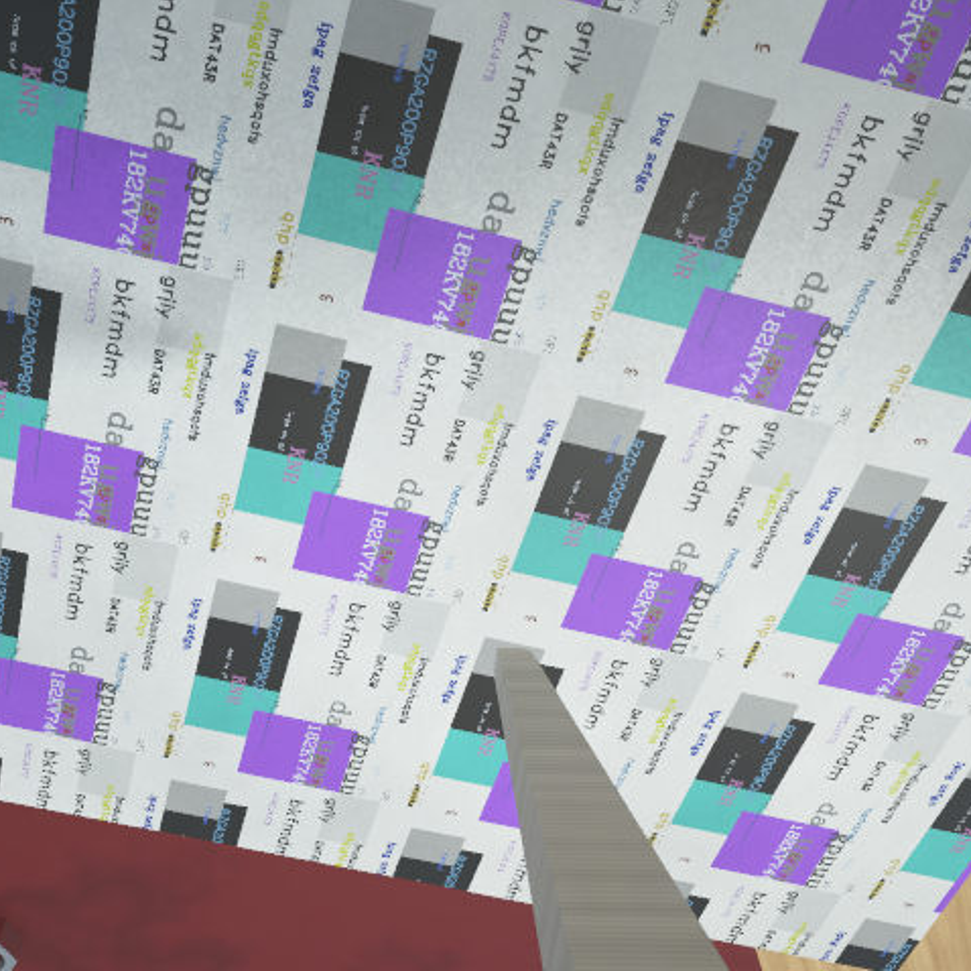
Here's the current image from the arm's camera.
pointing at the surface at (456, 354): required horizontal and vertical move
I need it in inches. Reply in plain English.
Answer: Adjust 1.3in right and 0.3in up.
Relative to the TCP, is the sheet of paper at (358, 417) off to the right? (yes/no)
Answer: Yes.
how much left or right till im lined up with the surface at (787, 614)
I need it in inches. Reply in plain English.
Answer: 4.0in right, roughly.
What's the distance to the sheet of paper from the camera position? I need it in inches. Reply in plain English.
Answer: 7.9in, roughly.
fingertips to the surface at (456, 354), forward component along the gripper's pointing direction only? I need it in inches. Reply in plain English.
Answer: 2.9in more.
